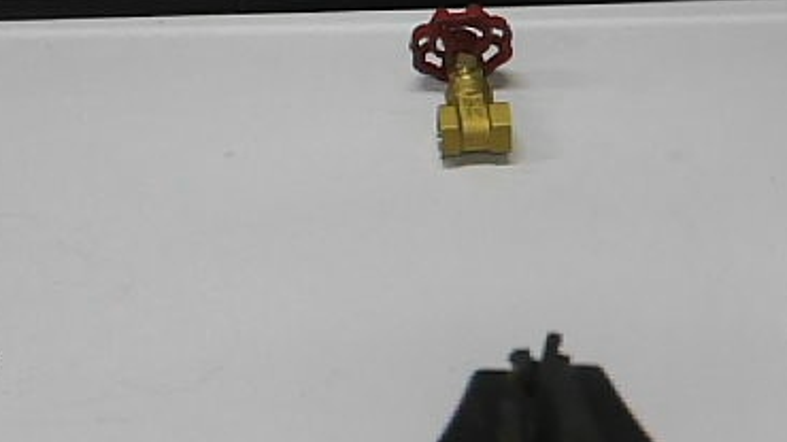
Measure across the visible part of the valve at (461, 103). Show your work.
Actual size ≈ 7.3 cm
Opposite edges: (461, 11), (461, 154)
Apparent size = 154 − 11 = 143 px
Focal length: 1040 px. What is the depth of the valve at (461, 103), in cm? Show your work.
Distance from the camera = focal length × actual size / apparent size = 1040 × 7.3 / 143 = 53.1 cm
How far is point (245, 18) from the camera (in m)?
0.576
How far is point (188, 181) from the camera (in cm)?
47.9
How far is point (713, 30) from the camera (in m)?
0.592
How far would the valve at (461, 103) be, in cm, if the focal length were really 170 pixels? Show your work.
Distance from the camera = focal length × actual size / apparent size = 170 × 7.3 / 143 = 8.7 cm
